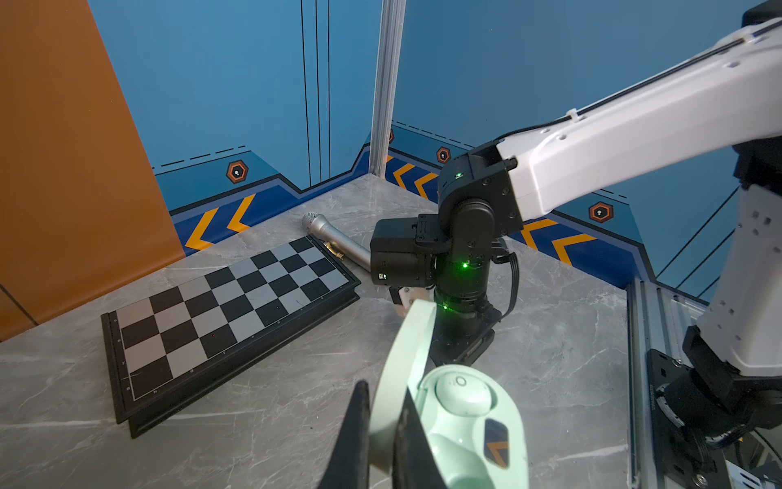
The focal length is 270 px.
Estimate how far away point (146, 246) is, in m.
0.478
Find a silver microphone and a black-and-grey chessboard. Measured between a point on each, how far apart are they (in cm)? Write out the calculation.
Silver microphone: pixel (316, 223), depth ~ 57.0 cm
Black-and-grey chessboard: pixel (191, 335), depth ~ 35.7 cm
Offset across the image ~ 18.6 cm
Depth offset = 57.0 - 35.7 = 21.3 cm
Total distance = sqrt(offset across the image**2 + depth offset**2) = sqrt(18.6**2 + 21.3**2) = 28.3 cm
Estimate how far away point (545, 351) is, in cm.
44.4
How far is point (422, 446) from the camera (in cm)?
6.6
